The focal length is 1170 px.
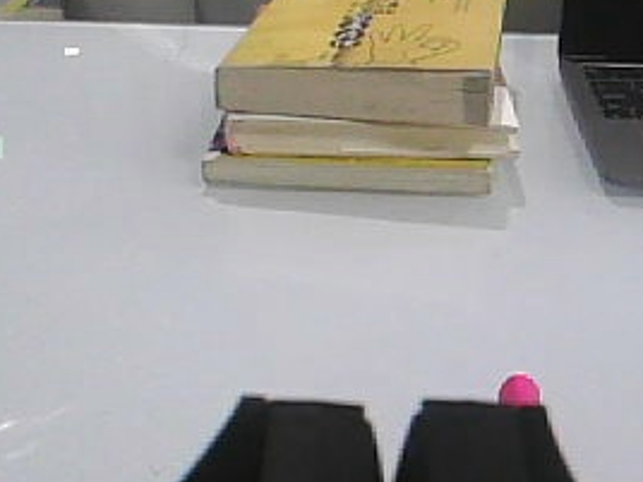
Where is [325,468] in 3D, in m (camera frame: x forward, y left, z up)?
(0.102, 0.000, -0.020)

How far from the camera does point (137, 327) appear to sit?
0.499 meters

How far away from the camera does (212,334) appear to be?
493mm

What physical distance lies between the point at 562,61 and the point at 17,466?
51.2 centimetres

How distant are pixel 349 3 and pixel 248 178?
0.156 m

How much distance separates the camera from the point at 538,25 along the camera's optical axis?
105.8 centimetres

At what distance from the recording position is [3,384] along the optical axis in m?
0.460

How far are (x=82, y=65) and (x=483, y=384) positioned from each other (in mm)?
456

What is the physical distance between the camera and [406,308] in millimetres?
513

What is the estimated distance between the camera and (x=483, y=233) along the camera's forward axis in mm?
578

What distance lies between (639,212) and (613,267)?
0.067m

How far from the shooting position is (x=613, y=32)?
795 mm

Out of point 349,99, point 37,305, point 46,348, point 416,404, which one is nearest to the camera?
point 416,404

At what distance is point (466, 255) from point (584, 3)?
0.306 m

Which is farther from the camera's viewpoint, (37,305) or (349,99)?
(349,99)

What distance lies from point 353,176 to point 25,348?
0.208 m

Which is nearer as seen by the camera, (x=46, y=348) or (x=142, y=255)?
(x=46, y=348)

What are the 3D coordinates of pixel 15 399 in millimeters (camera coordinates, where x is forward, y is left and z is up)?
(452, 114, -59)

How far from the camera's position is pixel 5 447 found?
1.391 feet

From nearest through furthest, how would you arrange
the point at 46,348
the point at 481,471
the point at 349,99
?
the point at 481,471
the point at 46,348
the point at 349,99

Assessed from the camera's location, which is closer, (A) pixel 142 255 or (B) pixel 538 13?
(A) pixel 142 255

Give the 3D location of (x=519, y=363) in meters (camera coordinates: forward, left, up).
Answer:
(0.472, -0.080, -0.049)

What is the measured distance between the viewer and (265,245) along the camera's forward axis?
0.568 metres
